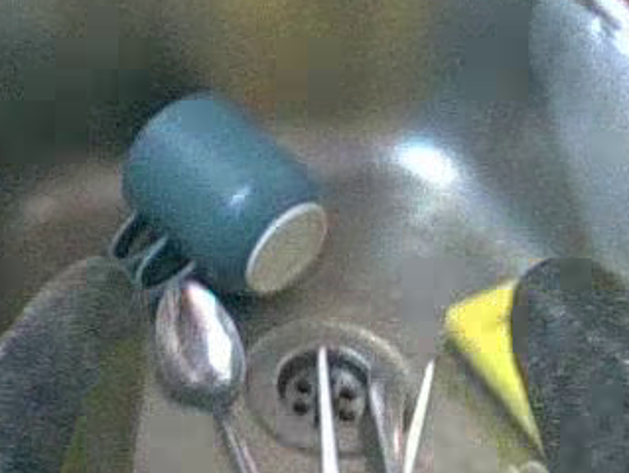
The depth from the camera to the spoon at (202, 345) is 37.7 cm.
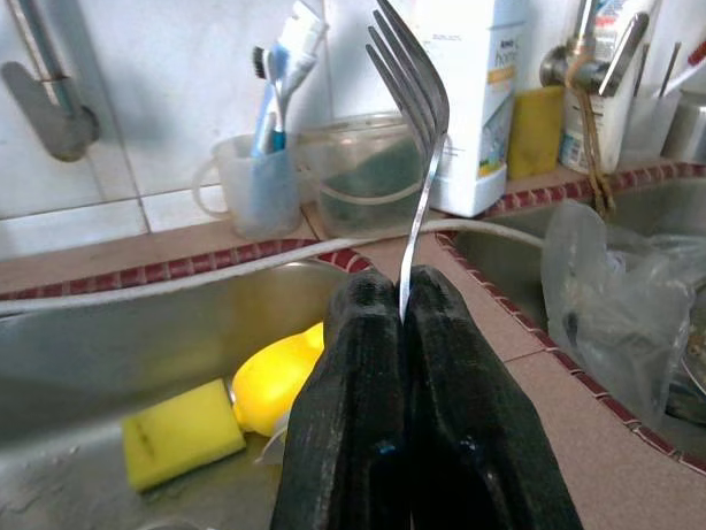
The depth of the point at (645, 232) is 53.1 cm.
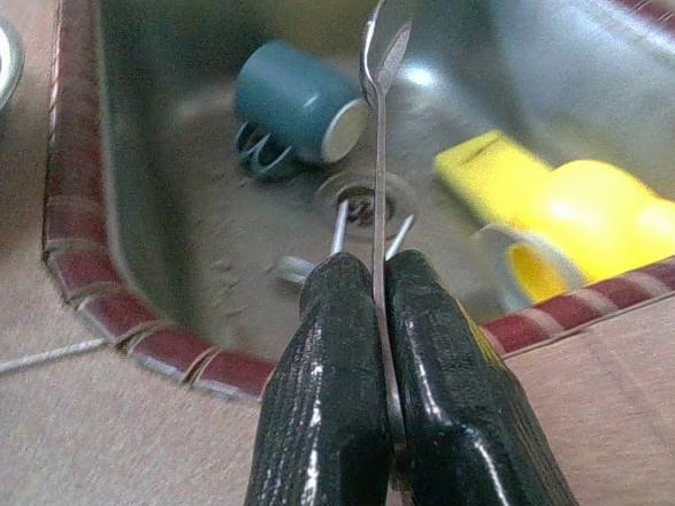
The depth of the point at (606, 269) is 22.6 cm.
